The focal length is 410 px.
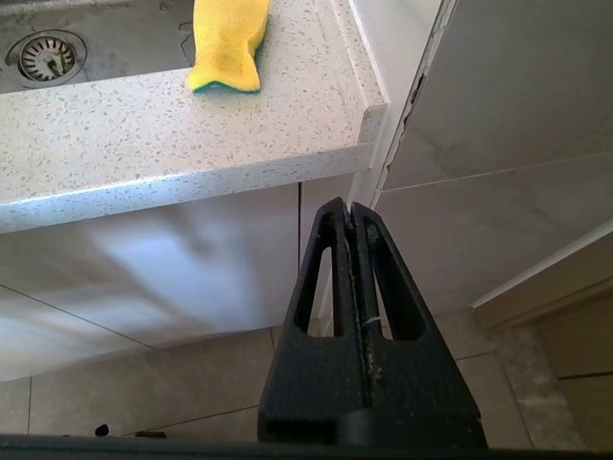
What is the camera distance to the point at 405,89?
0.770 ft

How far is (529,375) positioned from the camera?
3.707 feet

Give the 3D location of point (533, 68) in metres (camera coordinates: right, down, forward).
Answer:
(0.129, -0.092, 0.230)

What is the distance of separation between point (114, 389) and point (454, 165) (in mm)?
1126

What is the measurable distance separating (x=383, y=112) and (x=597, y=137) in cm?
19.7

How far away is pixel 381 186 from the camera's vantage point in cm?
33.1

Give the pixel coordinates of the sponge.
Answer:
[227,41]

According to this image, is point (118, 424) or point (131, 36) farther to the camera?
point (118, 424)

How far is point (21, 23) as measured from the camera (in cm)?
64.1

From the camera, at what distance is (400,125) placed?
25.8 cm

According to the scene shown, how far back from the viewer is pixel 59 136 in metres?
0.299

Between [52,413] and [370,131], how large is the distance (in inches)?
47.82

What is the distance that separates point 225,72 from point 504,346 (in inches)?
45.32

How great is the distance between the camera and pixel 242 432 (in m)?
1.071

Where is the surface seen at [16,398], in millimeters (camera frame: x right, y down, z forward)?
(-787, 456, 1095)

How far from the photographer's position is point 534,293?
0.868 m

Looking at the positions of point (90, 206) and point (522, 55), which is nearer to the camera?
point (522, 55)

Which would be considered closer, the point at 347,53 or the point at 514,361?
the point at 347,53
